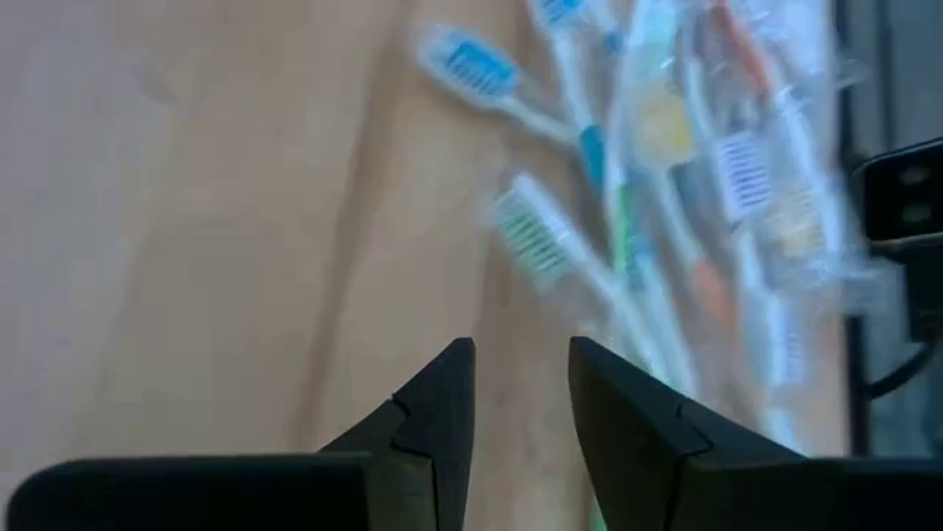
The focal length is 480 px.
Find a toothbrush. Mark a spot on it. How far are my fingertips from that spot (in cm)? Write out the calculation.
Where the fingertips would meet: at (519, 353), depth ~ 11.0 cm
Toothbrush: at (473, 68), depth ~ 15.7 cm
Ahead = object depth - fingertip depth = 15.7 - 11.0 = 4.7 cm
Right of the fingertips ~ -1.1 cm
Down from the fingertips ~ -8.6 cm
Straight-line distance = sqrt(ahead**2 + right**2 + down**2) = sqrt(4.7**2 + (-1.1)**2 + (-8.6)**2) = 9.9 cm
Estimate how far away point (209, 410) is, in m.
0.120
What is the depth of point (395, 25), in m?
0.157
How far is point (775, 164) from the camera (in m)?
0.172
